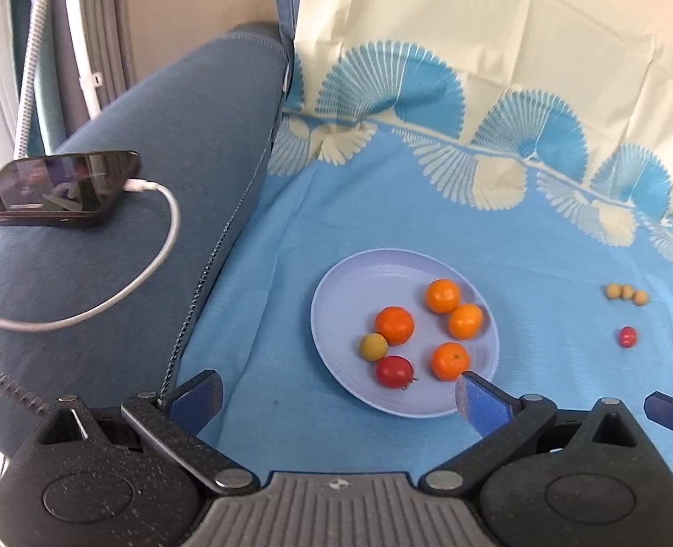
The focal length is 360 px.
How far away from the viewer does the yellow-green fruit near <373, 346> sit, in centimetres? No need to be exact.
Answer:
32cm
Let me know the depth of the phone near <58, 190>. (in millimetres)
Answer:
195mm
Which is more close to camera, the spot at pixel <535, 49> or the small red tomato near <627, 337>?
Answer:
the small red tomato near <627, 337>
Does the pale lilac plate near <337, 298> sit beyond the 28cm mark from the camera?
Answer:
yes
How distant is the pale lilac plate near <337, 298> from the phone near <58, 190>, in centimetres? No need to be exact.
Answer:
27cm
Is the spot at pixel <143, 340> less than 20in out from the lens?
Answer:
yes
